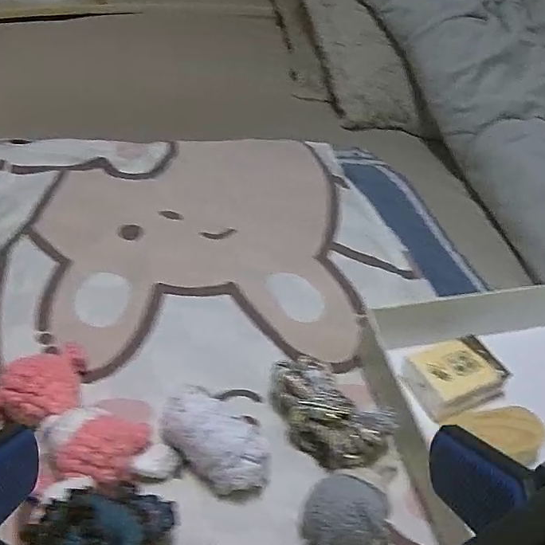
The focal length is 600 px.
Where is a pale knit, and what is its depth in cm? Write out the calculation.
Location: (216, 431)
Opposite edges: (176, 393), (264, 487)
Apparent size = √((264 - 176)² + (487 - 393)²) = 129 px
True size ≈ 8.5 cm
Distance = focal length · true size / apparent size = 600 · 8.5 / 129 = 39.5 cm
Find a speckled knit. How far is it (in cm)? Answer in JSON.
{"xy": [323, 411], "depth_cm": 40.0}
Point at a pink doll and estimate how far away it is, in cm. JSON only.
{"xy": [68, 419], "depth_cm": 34.9}
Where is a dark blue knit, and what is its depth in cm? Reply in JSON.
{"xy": [96, 531], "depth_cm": 29.1}
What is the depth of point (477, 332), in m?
0.50
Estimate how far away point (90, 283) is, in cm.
50.3
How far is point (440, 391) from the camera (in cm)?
42.2
